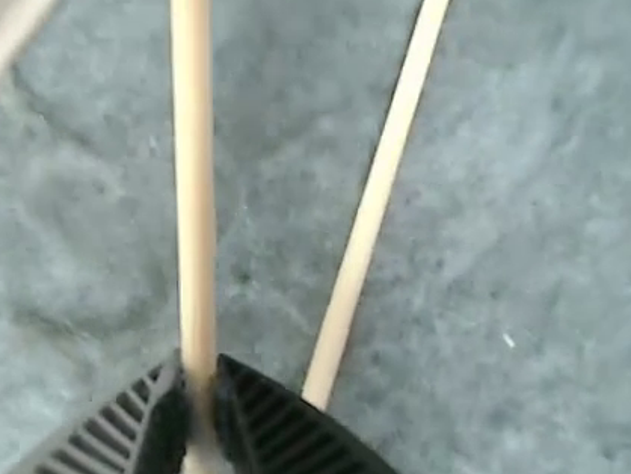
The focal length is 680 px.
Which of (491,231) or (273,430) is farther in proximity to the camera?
(491,231)

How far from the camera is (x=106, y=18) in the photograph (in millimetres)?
155

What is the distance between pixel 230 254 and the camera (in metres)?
0.155

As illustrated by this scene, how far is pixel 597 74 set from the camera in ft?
0.503

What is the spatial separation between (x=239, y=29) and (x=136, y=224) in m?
0.051

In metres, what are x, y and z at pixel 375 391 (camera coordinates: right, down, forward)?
(0.013, 0.033, 0.150)

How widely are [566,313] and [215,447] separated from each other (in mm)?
80

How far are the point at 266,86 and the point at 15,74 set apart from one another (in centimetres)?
5.7

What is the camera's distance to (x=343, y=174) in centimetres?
15.7

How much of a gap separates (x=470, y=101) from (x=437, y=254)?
0.111 ft

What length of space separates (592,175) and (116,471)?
0.115 m

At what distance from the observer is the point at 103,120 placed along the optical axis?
0.152 m

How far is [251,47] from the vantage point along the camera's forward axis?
0.158 m

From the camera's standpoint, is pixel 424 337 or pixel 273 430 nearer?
pixel 273 430

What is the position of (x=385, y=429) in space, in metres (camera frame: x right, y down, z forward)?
(0.015, 0.041, 0.149)

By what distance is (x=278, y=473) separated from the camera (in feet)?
0.306

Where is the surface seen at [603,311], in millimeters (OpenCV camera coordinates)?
(60, 16, 152)

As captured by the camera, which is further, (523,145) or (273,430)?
(523,145)

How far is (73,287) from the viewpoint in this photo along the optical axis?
150 mm

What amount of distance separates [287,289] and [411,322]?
0.091 feet

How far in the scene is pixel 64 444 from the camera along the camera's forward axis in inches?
3.72
